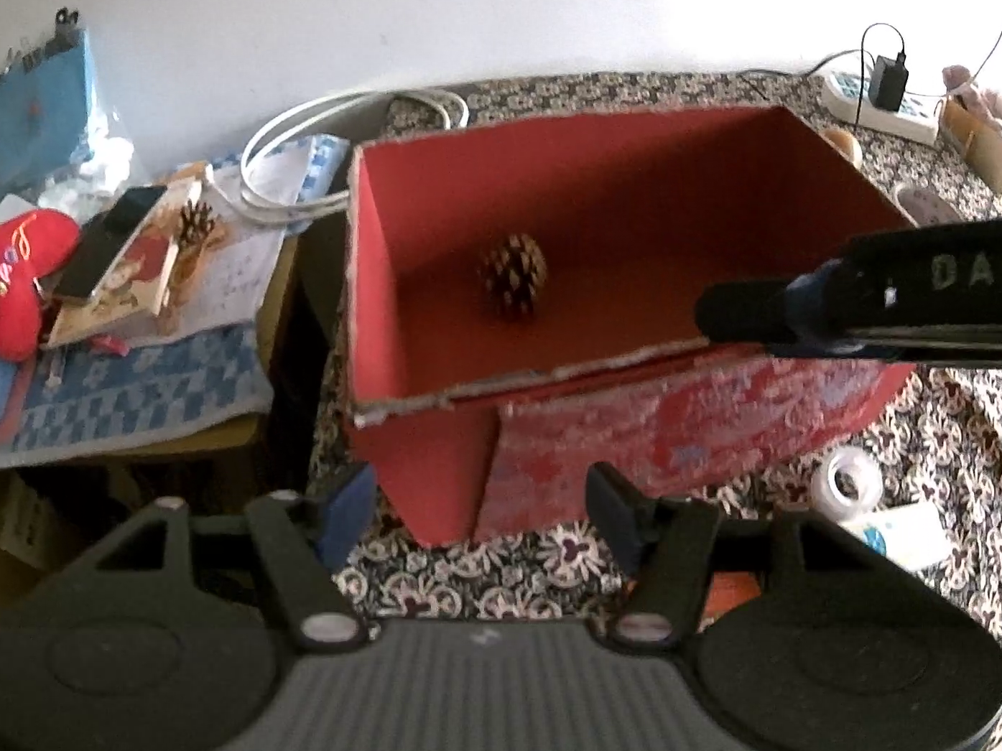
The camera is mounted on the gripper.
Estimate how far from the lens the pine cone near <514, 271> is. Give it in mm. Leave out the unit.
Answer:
322
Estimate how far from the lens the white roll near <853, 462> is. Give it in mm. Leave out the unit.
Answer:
248
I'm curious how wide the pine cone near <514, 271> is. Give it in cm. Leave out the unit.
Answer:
4.1
